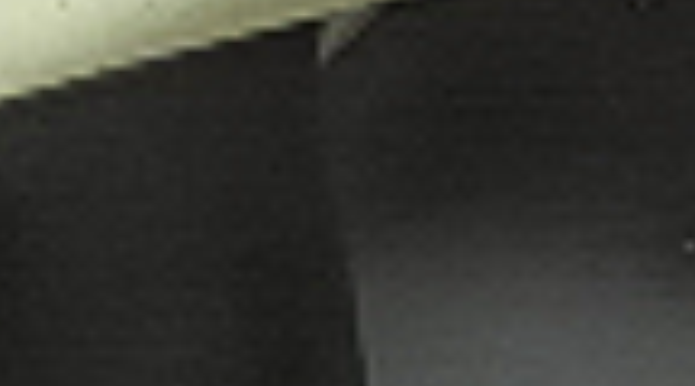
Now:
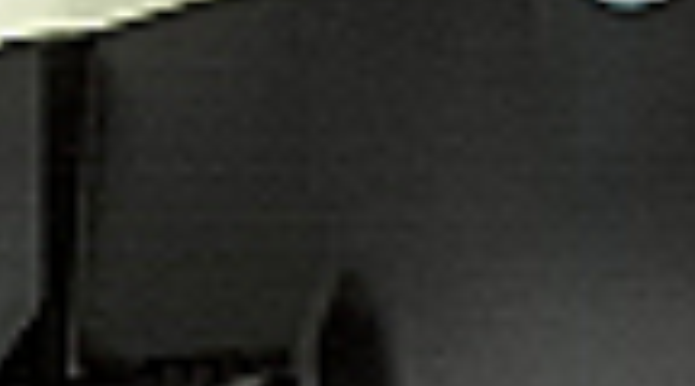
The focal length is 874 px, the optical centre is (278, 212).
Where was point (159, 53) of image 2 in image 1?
[63, 164]
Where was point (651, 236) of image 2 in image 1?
out of view
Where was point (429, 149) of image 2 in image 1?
out of view
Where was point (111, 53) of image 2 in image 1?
out of view
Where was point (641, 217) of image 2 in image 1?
out of view
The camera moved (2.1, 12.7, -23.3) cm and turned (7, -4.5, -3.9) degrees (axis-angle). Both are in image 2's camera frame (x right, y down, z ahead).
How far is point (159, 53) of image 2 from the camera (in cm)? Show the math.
Match in image 1: (63, 164)
Lens distortion: small
With the camera's turn undone = (63, 164) rotated by (-7, 4.5, 3.9) degrees = (135, 259)
Disparity in y = 259 − 53 = 206 px
Pixels from centre = 259 − 212 = 47 px
Depth = (focal length × move down − pixels from centre × move ahead) / disparity = (874 × 12.7 − 47 × (-23.3)) / 206 = (11099.8 − (-1095.1)) / 206 = 12194.9 / 206 = 59.2 cm
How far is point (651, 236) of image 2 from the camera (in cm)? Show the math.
Match in image 1: out of view, so can't triangulate
Depth ≈ 39.6 cm
